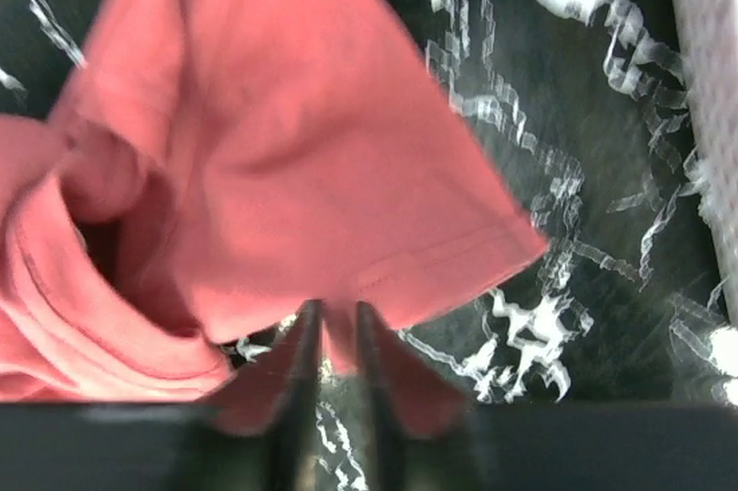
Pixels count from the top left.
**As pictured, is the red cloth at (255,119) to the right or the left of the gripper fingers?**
left

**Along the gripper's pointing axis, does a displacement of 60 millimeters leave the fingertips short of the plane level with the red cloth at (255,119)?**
yes

